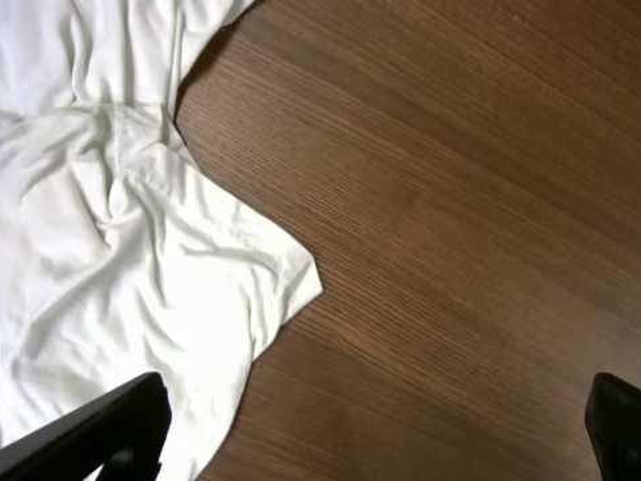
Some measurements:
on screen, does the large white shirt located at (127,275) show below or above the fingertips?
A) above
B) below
A) above
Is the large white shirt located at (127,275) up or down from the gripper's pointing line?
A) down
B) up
A) down
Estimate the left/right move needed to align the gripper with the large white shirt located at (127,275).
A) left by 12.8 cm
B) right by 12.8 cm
A) left by 12.8 cm
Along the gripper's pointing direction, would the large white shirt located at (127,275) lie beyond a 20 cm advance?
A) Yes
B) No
B) No
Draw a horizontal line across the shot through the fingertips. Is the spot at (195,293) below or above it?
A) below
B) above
B) above
